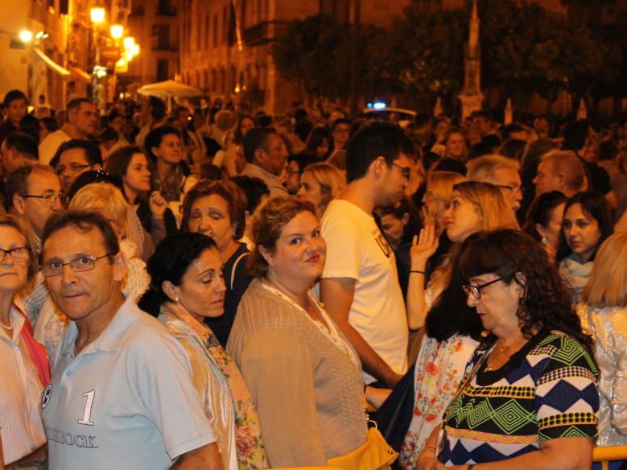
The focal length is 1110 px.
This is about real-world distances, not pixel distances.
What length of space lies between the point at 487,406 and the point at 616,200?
899 cm

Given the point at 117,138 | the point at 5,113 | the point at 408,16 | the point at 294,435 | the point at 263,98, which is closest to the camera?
the point at 294,435

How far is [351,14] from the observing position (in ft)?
200

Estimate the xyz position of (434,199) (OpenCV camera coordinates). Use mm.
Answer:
(830, -241, 7657)

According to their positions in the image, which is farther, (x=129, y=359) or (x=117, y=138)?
(x=117, y=138)

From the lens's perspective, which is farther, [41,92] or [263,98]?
[263,98]

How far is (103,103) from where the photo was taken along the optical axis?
151 feet

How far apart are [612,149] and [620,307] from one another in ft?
34.2

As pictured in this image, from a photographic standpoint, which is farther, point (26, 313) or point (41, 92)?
point (41, 92)

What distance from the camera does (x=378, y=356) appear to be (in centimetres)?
581

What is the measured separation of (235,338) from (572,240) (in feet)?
10.00

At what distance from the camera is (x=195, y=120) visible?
72.5 ft

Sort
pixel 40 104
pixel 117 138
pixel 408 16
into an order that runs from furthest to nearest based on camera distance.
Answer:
1. pixel 408 16
2. pixel 40 104
3. pixel 117 138

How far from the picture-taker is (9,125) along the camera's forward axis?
1401 cm

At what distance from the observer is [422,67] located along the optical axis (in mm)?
43210

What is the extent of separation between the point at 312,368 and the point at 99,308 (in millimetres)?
1124

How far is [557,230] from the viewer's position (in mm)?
7410

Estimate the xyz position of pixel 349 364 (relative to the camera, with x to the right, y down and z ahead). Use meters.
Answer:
(0.16, 0.56, 4.78)

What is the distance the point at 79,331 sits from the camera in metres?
3.85

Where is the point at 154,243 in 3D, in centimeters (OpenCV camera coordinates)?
(-127, 7, 888)

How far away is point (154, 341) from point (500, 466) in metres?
1.21

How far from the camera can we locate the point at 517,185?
7919 millimetres

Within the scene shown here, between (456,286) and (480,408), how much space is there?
2.78 ft
